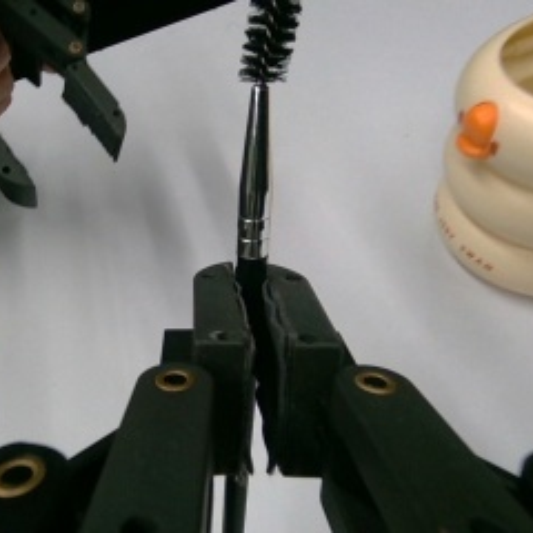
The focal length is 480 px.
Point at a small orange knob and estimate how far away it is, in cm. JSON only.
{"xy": [476, 145], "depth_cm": 19.1}
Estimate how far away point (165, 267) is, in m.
0.30
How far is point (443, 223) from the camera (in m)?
0.24
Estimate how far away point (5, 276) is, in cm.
33.3
